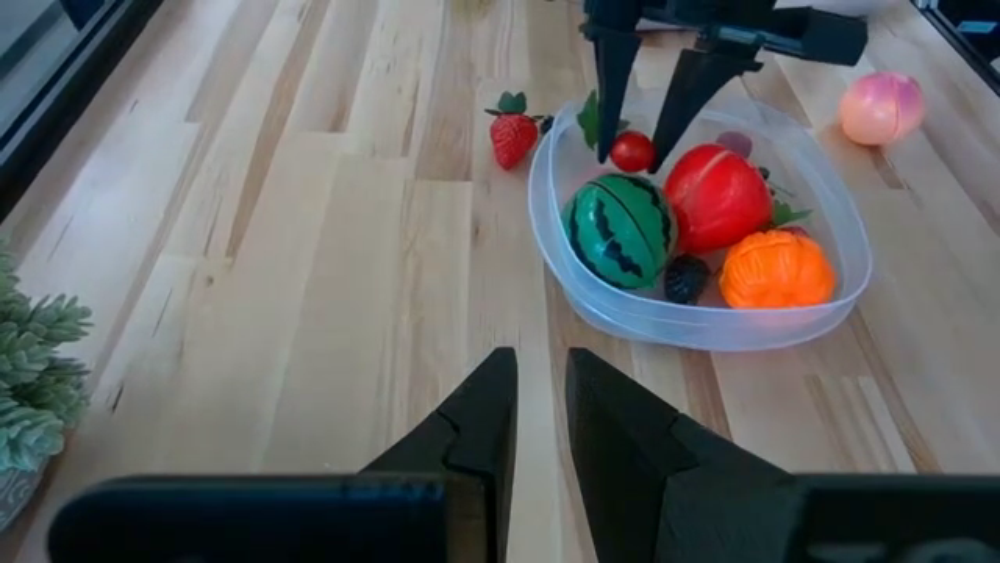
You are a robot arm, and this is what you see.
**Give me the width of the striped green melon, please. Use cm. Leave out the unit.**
5.6

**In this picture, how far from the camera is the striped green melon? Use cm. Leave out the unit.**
23.9

